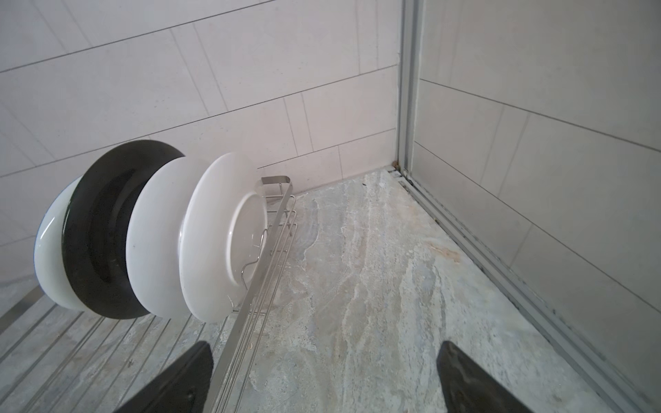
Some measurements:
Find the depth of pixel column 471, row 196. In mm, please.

~413 mm.

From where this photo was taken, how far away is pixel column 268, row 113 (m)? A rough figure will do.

~0.48 m.

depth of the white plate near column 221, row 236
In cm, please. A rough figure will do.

~24 cm.

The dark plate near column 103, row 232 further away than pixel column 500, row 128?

No.

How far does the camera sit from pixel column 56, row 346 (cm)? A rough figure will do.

~37 cm.

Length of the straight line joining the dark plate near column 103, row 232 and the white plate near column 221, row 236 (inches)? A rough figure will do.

~5 in.

